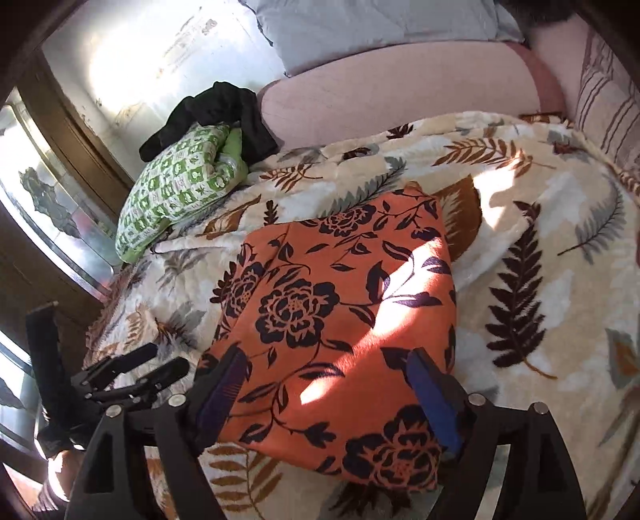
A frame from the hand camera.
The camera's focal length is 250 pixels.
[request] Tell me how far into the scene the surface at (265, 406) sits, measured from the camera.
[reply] 173 millimeters
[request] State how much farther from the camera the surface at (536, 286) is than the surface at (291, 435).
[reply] 26 millimeters
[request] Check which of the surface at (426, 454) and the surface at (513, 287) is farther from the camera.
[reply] the surface at (513, 287)
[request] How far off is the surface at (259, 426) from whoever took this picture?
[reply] 168 millimeters
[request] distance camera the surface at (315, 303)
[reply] 220 millimeters
